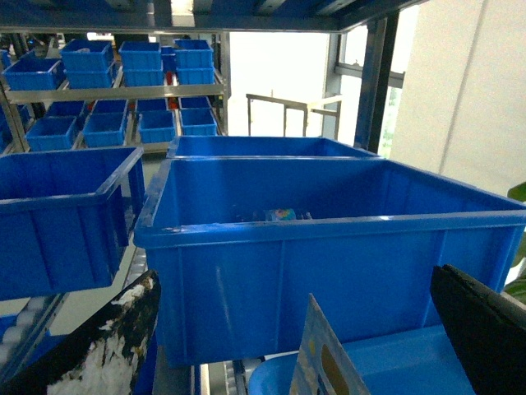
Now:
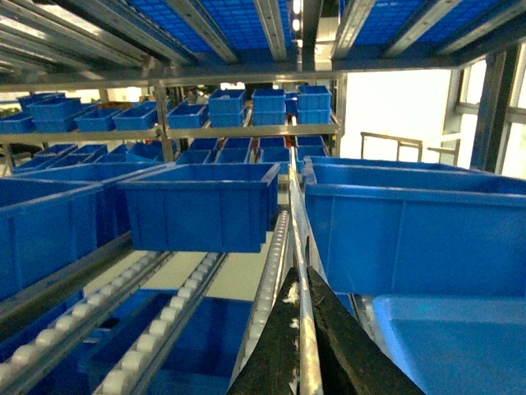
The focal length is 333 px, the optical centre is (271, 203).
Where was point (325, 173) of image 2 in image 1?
[190, 173]
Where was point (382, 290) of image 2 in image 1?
[263, 350]
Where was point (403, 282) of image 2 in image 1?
[289, 336]
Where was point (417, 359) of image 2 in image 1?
out of view
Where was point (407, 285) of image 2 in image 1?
[293, 339]
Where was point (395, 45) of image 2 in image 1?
[268, 1]
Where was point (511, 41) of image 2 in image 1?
[392, 6]
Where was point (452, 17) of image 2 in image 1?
out of view
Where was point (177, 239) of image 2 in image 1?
out of view
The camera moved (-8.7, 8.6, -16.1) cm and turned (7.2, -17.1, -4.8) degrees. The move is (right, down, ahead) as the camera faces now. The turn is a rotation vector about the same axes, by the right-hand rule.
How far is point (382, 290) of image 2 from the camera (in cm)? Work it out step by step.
Same point in image 1: (263, 350)
Lens distortion: small
Corrected for the turn = (263, 350) rotated by (-7.2, 17.1, 4.8) degrees = (352, 413)
Disparity in y = 413 - 290 = 123 px
Pixels from centre = 413 - 203 = 210 px
Depth = (focal length * move down - pixels from centre * move ahead) / disparity = (333 * 8.6 - 210 * (-16.1)) / 123 = (2863.8 - (-3381)) / 123 = 6244.8 / 123 = 50.8 cm
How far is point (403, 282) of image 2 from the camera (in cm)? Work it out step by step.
Same point in image 1: (289, 336)
Lens distortion: small
Corrected for the turn = (289, 336) rotated by (-7.2, 17.1, 4.8) degrees = (383, 403)
Disparity in y = 403 - 282 = 121 px
Pixels from centre = 403 - 203 = 200 px
Depth = (focal length * move down - pixels from centre * move ahead) / disparity = (333 * 8.6 - 200 * (-16.1)) / 121 = (2863.8 - (-3220)) / 121 = 6083.8 / 121 = 50.3 cm
